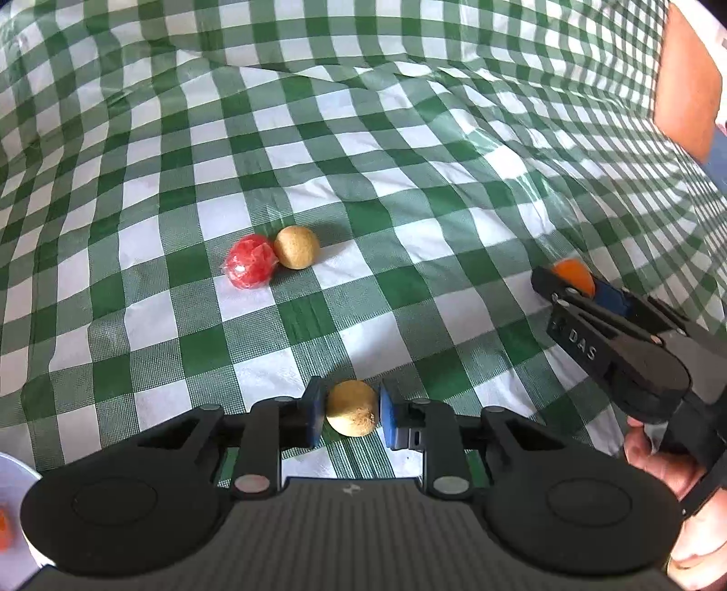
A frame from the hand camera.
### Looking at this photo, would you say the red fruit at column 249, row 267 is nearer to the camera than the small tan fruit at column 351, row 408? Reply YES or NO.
NO

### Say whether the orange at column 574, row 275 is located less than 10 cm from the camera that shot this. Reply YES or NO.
NO

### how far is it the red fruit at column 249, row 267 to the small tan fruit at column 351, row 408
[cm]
9 cm

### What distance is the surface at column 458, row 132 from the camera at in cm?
27 cm

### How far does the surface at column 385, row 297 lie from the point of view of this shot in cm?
19 cm

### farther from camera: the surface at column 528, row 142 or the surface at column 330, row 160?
The surface at column 528, row 142

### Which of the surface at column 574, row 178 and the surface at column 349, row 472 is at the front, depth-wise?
The surface at column 349, row 472

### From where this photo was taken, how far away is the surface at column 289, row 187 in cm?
22 cm

